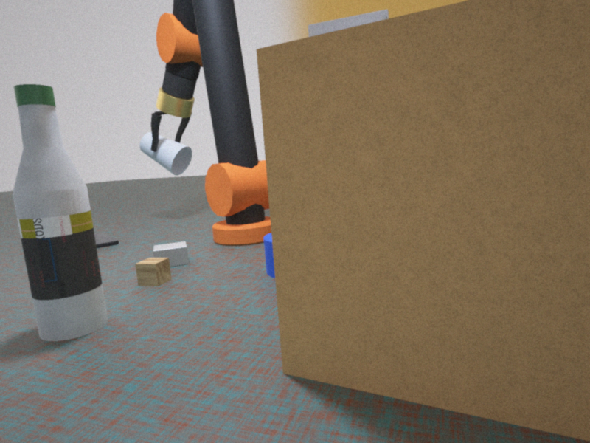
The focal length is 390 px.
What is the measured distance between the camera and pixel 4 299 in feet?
1.621

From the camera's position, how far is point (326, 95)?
22.7cm

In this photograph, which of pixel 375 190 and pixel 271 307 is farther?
pixel 271 307

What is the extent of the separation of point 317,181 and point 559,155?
0.408ft

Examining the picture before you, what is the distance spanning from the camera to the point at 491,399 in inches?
8.42

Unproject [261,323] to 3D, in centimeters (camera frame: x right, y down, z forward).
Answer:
(-3.2, 9.6, 36.6)

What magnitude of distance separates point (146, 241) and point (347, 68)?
2.297 ft

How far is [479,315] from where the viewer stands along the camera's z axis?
20.9 centimetres

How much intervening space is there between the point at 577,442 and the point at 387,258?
130 millimetres

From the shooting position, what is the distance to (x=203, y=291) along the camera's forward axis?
1.542ft

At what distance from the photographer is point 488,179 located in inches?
7.70

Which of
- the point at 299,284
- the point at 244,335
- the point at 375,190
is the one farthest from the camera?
the point at 244,335

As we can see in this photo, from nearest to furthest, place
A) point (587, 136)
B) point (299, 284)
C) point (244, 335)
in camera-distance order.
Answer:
point (587, 136) → point (299, 284) → point (244, 335)

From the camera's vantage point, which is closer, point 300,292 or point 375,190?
point 375,190

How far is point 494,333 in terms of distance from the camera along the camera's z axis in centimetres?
20.7

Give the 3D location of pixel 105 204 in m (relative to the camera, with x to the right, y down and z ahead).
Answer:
(-0.877, -0.077, 1.794)

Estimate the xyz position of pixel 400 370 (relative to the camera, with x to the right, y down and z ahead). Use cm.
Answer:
(6.4, 9.0, 23.5)

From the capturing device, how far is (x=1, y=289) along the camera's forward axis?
538mm

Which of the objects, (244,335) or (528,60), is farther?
(244,335)

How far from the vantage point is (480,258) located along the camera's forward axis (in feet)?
0.669

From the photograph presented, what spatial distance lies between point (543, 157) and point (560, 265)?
5.3cm

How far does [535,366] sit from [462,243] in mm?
73

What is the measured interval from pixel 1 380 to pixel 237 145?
50.5 centimetres
